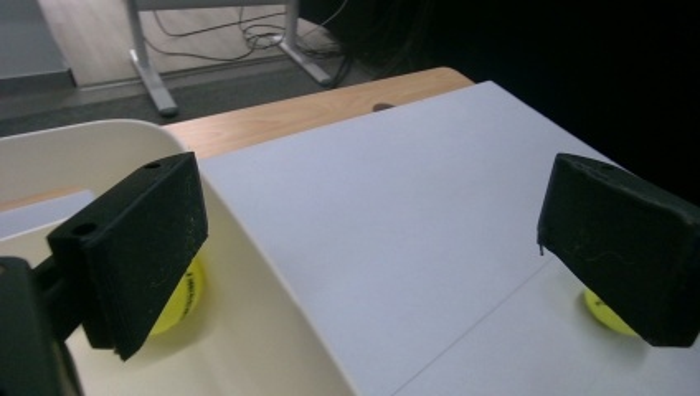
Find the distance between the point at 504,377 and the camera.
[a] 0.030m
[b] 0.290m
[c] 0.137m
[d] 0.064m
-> b
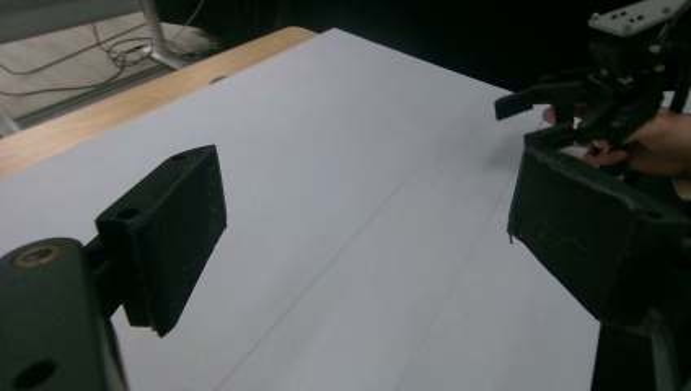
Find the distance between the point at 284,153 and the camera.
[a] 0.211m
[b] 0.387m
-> b
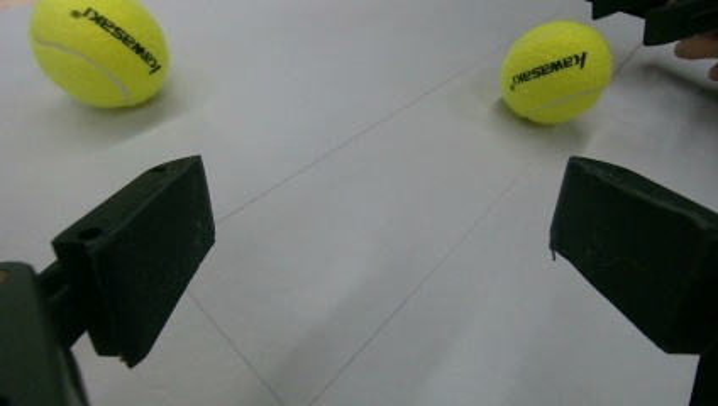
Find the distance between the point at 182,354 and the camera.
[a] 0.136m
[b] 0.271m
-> a
